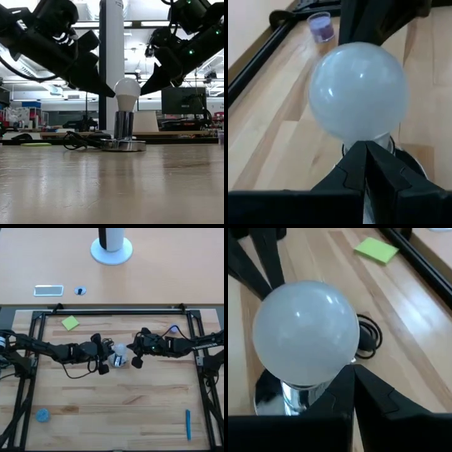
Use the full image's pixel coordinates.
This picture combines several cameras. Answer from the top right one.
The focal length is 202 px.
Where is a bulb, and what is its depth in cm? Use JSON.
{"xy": [357, 90], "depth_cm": 11.5}
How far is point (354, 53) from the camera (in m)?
0.123
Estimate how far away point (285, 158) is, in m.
0.259
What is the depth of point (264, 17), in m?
0.588
